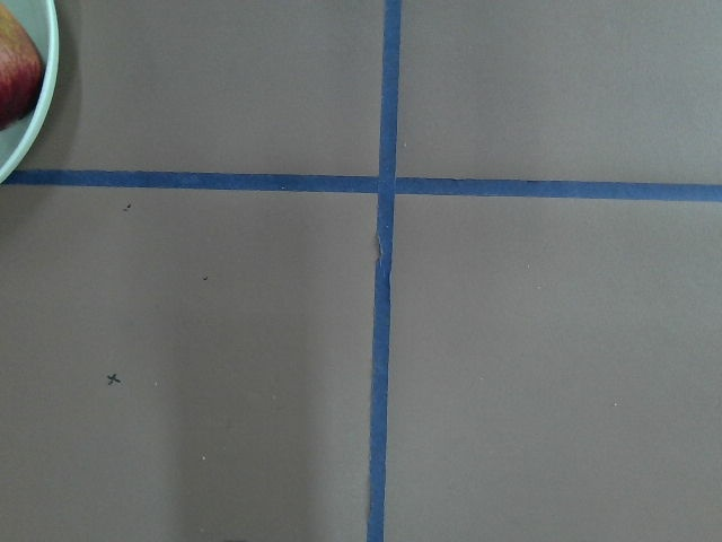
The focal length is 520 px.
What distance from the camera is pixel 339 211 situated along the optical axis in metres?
0.327

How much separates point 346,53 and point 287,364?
0.199m

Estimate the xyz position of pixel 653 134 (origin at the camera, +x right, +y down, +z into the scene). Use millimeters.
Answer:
(182, -84, 324)

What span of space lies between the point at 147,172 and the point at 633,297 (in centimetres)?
31.6

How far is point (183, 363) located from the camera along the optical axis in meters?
0.330

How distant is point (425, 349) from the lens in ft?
1.076

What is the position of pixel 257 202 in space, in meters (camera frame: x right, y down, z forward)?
(-0.065, -0.042, 0.328)

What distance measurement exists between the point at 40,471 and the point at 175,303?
140 mm

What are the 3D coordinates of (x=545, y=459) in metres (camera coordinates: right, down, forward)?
(0.116, 0.120, 0.328)

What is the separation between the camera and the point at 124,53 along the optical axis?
32.8cm

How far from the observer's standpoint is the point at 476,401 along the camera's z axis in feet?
1.075

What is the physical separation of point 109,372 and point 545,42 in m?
0.344

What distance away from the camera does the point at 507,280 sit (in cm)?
32.6

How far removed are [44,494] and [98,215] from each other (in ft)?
0.598

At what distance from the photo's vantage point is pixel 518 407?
1.074 ft

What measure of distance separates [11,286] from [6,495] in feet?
0.442

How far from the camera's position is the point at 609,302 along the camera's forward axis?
32.6cm

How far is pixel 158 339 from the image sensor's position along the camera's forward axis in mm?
330
